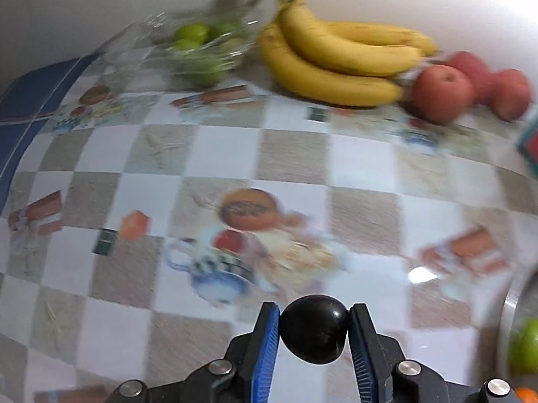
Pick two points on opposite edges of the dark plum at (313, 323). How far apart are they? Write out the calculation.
Physical span ≈ 2.8 cm
Edge pixels: (305, 361), (321, 294)
Apparent span = sqrt((321 - 305)^2 + (361 - 294)^2) = 69 px
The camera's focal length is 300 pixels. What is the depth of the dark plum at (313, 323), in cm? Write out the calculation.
Distance = focal length * physical span / apparent span = 300 * 2.8 / 69 = 12.2 cm
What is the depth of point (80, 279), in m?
0.204
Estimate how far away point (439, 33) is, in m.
0.334
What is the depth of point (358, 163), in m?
0.281
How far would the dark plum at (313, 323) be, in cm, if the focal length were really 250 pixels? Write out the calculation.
Distance = focal length * physical span / apparent span = 250 * 2.8 / 69 = 10.1 cm
